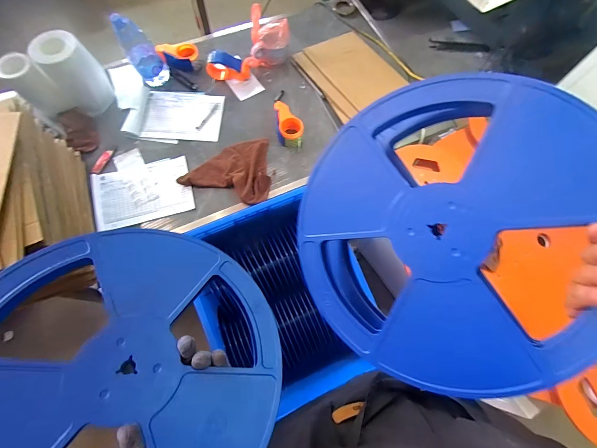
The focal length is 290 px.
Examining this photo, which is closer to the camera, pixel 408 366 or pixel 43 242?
pixel 408 366

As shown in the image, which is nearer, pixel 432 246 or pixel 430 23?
pixel 432 246

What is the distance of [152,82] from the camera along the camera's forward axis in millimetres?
1086

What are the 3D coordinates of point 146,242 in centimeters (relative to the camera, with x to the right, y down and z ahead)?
(-19.0, 2.3, 36.6)

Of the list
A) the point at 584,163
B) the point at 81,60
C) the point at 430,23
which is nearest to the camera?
the point at 584,163

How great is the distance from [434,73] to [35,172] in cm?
209.9

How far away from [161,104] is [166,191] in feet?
1.087

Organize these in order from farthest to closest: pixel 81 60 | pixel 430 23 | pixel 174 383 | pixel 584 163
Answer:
1. pixel 430 23
2. pixel 81 60
3. pixel 174 383
4. pixel 584 163

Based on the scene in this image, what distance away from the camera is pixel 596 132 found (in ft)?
0.843

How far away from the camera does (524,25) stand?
1.556 metres

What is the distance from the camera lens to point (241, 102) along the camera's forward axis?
1.087 metres

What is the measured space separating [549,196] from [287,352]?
798 millimetres

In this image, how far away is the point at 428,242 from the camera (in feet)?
1.014

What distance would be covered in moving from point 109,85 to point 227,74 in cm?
41.1

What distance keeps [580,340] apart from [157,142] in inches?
43.75

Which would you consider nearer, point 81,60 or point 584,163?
point 584,163

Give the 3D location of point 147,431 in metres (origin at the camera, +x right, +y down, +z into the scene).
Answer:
(-0.145, 0.199, 0.281)

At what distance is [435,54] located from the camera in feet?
6.091

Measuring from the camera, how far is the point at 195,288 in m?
0.367

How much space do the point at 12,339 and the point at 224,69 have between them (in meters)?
1.384

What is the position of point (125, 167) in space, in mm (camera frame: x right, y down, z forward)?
(-567, -187, 960)

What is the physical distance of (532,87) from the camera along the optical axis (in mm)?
278

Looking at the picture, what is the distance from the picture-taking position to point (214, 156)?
100.0 centimetres
